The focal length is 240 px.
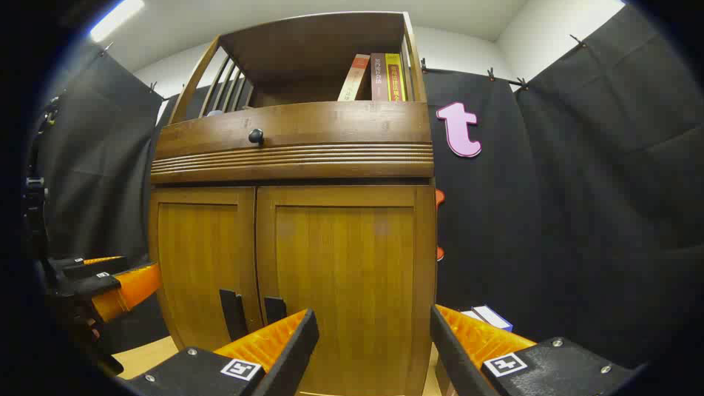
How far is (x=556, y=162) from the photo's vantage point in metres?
0.72

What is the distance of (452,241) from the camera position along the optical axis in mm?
791

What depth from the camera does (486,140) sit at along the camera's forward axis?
85.2 centimetres

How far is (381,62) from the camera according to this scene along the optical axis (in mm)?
544

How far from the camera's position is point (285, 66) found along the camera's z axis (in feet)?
2.33

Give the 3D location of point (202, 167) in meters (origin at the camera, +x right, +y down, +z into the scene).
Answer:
(-0.275, -0.063, 0.366)

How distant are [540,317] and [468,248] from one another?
0.56 metres

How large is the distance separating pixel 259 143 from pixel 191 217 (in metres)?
0.20

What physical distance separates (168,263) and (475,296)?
3.193 ft

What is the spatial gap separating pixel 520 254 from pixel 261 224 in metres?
0.93

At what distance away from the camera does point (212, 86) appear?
0.55 meters

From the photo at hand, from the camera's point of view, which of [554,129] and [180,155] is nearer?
[180,155]

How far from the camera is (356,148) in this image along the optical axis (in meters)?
0.36

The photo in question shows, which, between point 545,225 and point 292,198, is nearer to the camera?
point 292,198

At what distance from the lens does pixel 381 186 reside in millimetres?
344

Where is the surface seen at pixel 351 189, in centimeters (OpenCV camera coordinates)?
(-0.1, -1.5, 34.9)

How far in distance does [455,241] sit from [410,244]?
0.56 metres

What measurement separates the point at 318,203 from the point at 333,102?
7.88 inches

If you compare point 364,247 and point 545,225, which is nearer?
point 364,247

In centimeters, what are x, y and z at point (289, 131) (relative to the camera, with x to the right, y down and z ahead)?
(-10.5, -12.6, 37.1)

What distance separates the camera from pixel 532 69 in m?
1.04

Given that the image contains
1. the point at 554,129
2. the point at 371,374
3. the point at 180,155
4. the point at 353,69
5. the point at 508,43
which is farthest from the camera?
the point at 508,43

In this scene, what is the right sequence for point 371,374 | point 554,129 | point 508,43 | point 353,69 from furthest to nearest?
point 508,43, point 554,129, point 353,69, point 371,374
